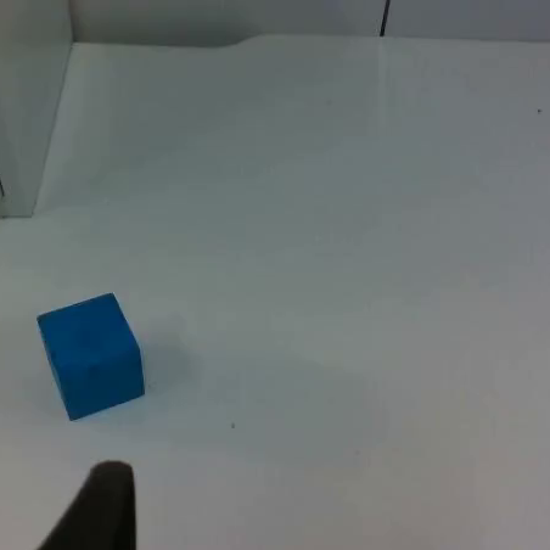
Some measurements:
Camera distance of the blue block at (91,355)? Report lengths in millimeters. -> 422 mm.
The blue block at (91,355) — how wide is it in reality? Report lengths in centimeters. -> 5.1 cm.
